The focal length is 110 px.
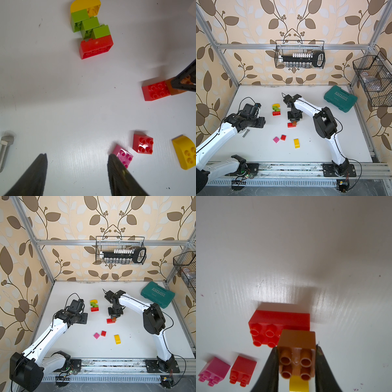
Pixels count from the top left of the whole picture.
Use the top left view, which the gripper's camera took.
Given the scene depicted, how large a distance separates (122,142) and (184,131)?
0.500 ft

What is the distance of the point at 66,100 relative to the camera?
22.8 centimetres

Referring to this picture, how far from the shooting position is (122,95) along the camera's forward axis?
0.261m

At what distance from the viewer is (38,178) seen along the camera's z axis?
0.231ft

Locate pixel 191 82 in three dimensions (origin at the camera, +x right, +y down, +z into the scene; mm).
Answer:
(166, -27, 236)

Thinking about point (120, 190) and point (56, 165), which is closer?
point (120, 190)

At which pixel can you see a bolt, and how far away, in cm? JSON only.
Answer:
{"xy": [4, 152], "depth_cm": 18.1}

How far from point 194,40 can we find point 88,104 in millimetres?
295

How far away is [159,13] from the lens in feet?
0.957

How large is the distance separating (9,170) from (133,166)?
264 mm

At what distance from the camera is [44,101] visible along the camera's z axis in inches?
8.51

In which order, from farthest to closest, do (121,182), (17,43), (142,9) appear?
(142,9)
(17,43)
(121,182)

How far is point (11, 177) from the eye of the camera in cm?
19.4

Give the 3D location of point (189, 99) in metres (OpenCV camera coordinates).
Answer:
(0.209, 0.004, 0.302)

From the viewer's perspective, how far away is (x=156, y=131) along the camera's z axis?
279 mm

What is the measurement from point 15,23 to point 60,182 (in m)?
0.331

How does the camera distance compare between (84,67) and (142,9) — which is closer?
(84,67)

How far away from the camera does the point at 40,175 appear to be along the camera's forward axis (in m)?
0.073
